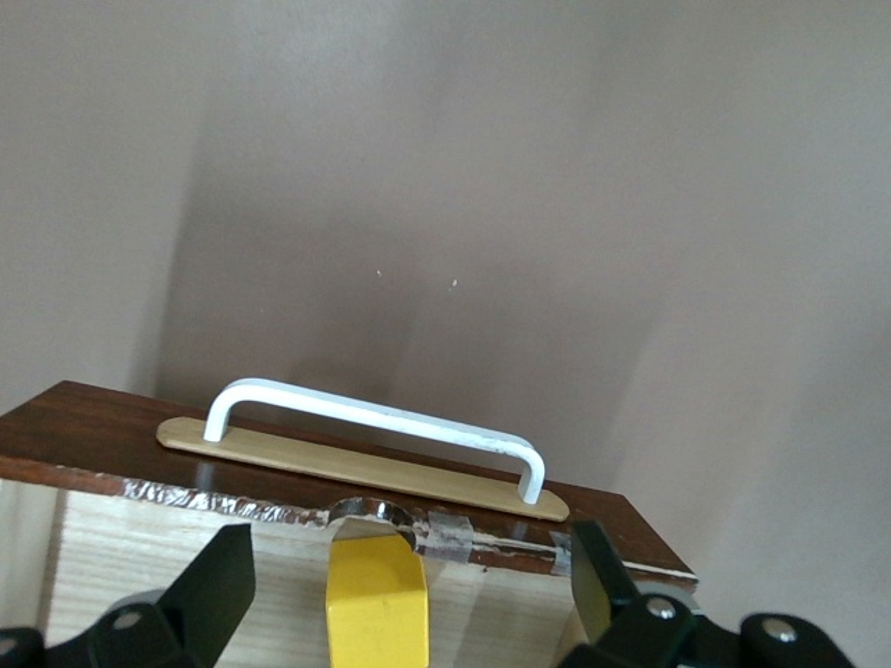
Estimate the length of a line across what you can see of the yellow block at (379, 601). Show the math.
Real size ~ 4.8 cm
Edge pixels: (326, 601), (426, 601)
Size in the image = 426 - 326 = 100 px
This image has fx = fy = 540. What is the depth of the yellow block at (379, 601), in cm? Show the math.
Depth = focal length * real size / size in the image = 540 * 4.8 / 100 = 25.9 cm
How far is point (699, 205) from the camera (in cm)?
39.6
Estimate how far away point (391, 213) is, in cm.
36.8
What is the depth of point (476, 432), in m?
0.27
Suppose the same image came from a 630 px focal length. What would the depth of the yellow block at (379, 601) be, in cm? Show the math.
Depth = focal length * real size / size in the image = 630 * 4.8 / 100 = 30.2 cm
